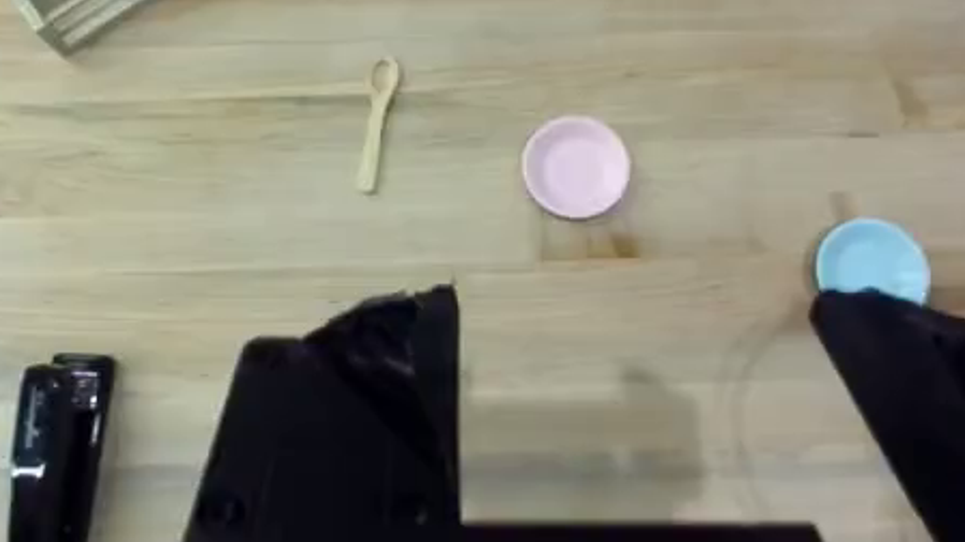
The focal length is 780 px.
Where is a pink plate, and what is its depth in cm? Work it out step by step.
Position in the image: (574, 151)
Opposite edges: (523, 167), (628, 167)
Apparent size = 628 − 523 = 105 px
Real size ≈ 7.8 cm
Depth = focal length × real size ÷ apparent size = 780 × 7.8 ÷ 105 = 57.9 cm
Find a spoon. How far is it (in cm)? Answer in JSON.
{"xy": [387, 67], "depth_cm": 61.4}
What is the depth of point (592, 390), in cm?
55.4
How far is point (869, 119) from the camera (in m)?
0.598
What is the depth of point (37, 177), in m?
0.598
